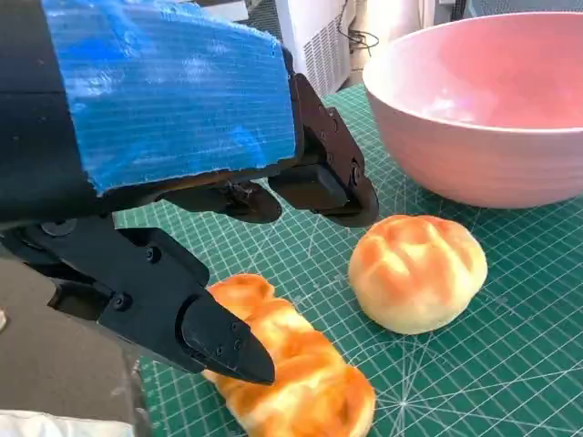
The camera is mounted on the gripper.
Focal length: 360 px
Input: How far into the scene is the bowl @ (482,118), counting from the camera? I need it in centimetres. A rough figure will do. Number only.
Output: 33
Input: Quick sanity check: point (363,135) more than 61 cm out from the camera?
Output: no
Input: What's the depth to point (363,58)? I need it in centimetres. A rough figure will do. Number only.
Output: 252
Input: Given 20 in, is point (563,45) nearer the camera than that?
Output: yes
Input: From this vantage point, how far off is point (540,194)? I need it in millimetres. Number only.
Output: 212
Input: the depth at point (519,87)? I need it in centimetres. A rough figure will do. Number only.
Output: 31
